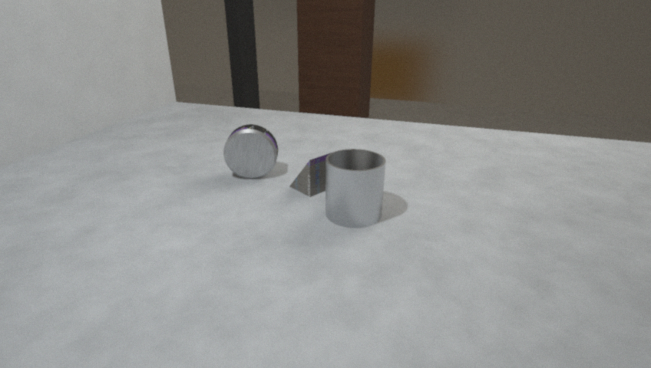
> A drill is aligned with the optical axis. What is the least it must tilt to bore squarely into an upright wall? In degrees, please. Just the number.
25
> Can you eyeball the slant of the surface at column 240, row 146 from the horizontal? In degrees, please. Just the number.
90
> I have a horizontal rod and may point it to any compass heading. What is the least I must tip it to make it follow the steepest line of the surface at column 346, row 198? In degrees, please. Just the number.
90
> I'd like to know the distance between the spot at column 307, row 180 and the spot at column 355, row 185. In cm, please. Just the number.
11.6
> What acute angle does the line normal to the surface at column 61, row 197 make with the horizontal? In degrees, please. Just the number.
90
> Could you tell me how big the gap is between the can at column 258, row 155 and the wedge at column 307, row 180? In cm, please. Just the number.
4.4
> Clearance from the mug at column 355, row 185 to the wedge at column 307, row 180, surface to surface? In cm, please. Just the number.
1.1
